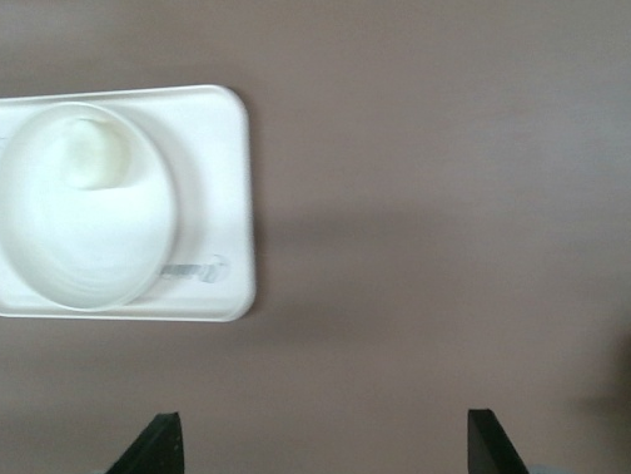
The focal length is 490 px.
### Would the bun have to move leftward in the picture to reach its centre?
no

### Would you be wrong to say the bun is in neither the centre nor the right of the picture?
no

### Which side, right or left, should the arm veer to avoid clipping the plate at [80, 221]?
right

